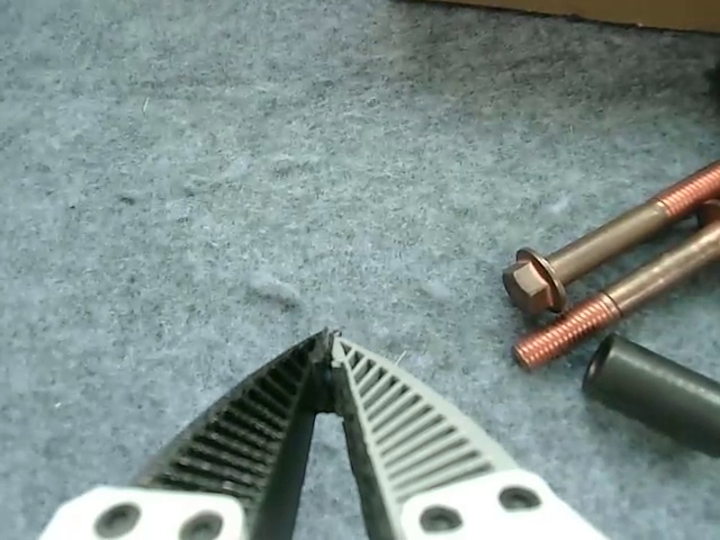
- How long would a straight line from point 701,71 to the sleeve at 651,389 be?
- 10.5 centimetres
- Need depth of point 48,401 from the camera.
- 16.6 centimetres
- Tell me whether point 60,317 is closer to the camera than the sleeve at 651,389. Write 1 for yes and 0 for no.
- 0
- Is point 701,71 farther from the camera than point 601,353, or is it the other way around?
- point 701,71
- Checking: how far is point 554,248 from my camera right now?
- 15.3 centimetres
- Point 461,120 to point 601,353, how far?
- 8.6 centimetres
